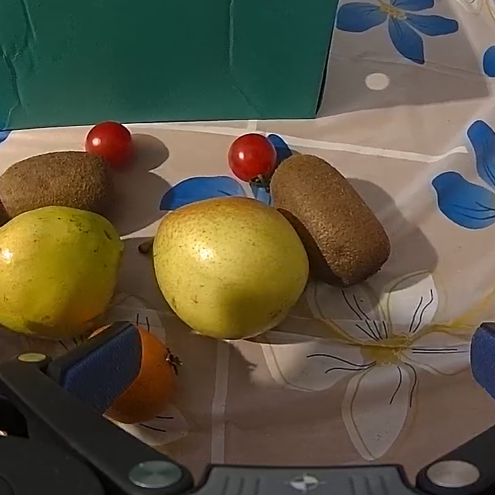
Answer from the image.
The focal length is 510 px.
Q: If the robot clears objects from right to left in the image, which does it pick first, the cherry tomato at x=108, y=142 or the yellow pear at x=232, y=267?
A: the yellow pear
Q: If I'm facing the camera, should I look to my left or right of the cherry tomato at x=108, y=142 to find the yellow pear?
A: left
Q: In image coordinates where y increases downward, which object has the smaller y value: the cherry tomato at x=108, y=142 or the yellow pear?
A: the cherry tomato
